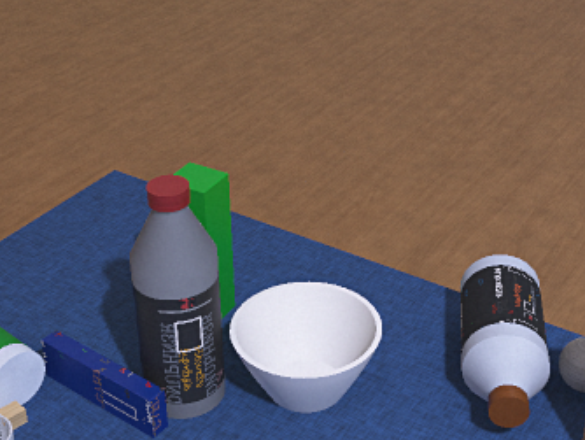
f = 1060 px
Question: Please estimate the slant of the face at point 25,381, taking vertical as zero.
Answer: 0°

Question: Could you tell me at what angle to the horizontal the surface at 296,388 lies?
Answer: 66°

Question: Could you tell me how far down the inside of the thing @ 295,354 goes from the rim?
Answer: 5.6 cm

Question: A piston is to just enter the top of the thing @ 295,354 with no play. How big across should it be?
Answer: 10.8 cm

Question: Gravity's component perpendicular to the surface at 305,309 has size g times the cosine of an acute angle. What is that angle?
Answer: 65°

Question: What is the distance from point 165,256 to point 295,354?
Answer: 17.4 cm

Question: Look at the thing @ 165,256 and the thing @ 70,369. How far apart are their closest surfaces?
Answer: 0.5 cm

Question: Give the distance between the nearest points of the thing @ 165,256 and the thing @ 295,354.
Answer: 0.6 cm

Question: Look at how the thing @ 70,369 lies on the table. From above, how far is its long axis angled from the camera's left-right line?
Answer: 38°

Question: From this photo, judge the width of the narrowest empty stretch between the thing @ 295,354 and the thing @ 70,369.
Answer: 6.0 cm

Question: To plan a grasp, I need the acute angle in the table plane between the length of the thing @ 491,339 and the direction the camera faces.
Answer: 8°

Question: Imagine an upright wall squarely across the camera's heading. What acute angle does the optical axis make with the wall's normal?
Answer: 33°

